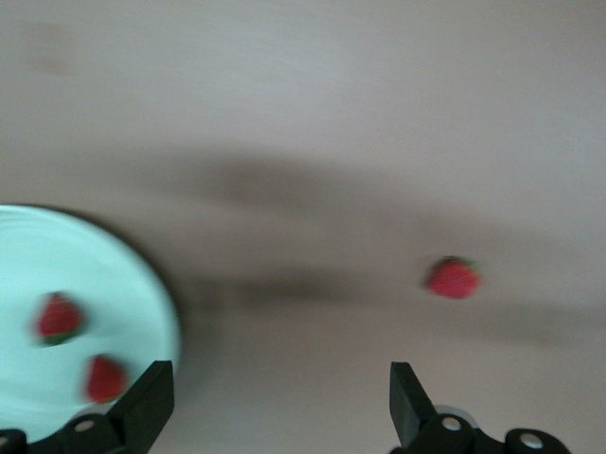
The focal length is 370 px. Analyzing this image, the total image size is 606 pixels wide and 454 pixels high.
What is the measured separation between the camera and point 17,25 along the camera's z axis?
223 mm

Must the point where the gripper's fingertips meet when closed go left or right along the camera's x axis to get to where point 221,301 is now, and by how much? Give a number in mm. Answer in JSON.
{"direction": "left", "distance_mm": 57}

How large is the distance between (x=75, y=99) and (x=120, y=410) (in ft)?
0.688

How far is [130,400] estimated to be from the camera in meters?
0.118

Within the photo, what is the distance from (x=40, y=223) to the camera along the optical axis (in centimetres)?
25.0

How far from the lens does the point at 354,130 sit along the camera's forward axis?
0.261 meters

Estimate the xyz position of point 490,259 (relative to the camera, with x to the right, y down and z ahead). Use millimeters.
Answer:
(153, 24, 303)

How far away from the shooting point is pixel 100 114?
242 millimetres

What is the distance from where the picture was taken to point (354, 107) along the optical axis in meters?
0.257

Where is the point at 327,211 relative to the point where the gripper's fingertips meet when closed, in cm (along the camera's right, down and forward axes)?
(2.6, -7.7, 11.2)

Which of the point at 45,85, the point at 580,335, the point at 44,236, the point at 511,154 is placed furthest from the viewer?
the point at 580,335

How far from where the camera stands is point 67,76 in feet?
0.765

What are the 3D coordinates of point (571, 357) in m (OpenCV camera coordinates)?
(0.250, 0.120, 0.343)

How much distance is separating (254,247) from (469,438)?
204mm

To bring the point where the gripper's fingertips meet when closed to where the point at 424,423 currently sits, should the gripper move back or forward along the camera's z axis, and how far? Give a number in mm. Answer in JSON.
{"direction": "back", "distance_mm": 54}

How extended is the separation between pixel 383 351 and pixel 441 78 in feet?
0.731

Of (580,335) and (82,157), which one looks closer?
(82,157)

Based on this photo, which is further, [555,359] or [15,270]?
[555,359]

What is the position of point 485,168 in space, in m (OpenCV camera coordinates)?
(0.137, -0.048, 0.279)

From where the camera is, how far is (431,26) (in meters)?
0.246

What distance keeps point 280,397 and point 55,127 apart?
27.2cm

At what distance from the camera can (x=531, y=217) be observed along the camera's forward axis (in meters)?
0.295

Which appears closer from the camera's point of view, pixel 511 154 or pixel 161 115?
pixel 161 115

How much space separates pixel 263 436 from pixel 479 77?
1.140 feet

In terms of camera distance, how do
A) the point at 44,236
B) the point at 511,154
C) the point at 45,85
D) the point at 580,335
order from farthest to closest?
1. the point at 580,335
2. the point at 511,154
3. the point at 44,236
4. the point at 45,85

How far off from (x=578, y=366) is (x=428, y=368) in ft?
0.492

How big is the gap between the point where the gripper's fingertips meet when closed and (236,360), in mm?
158
